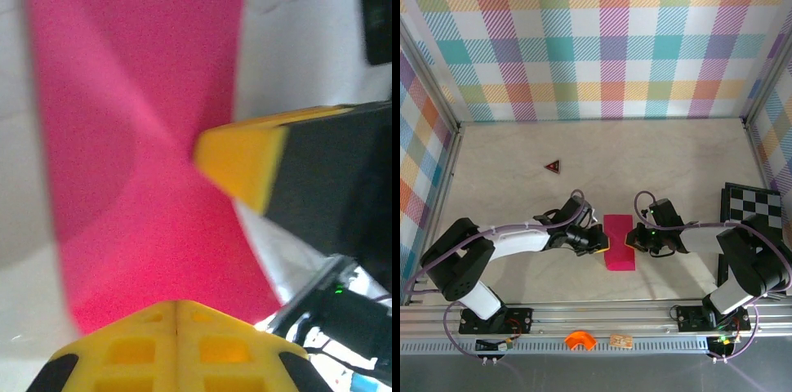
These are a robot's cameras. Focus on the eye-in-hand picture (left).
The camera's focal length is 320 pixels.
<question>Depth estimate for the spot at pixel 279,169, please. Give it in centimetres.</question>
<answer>That's 12.0 centimetres.</answer>
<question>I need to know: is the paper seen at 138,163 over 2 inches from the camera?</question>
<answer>Yes</answer>
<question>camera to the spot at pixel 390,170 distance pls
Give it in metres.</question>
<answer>Close to 0.130 metres.</answer>
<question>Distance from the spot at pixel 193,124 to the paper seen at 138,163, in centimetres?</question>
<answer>approx 3.2 centimetres</answer>
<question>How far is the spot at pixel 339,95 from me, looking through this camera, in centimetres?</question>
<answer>Looks like 24.9 centimetres.</answer>
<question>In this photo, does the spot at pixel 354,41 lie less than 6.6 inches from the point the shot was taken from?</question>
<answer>No</answer>
